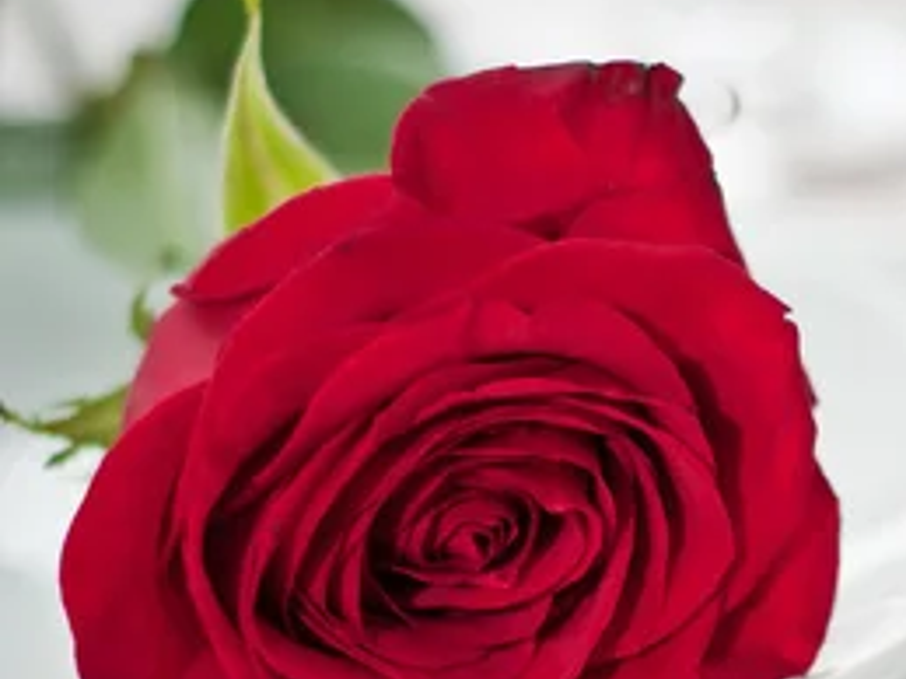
<question>For this image, determine the depth of the rose petal at (711, 365).
A) 277 mm
B) 472 mm
C) 163 mm</question>
<answer>B</answer>
<question>For this image, determine the depth of the red rose at (456, 463).
A) 465 mm
B) 1019 mm</question>
<answer>A</answer>
<question>For this image, determine the depth of the green leaf at (260, 127).
A) 883 mm
B) 1487 mm
C) 524 mm</question>
<answer>C</answer>
